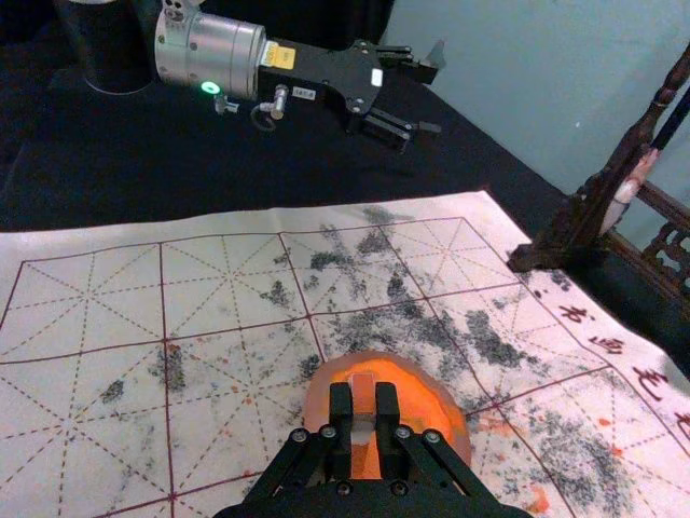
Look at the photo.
What is the depth value of the block @ column 364, row 394 (centimetres)? -> 15.1 centimeters
What's the z-distance of the orange ink @ column 419, row 408 from the camera (centimetres)? -> 24.8 centimeters
Which has the larger distance to the camera, the point at column 529, row 284 or the point at column 554, row 354? -> The point at column 529, row 284
Answer this for the image: the point at column 505, row 366 closer to the camera than the point at column 312, row 428? (Y/N) -> N
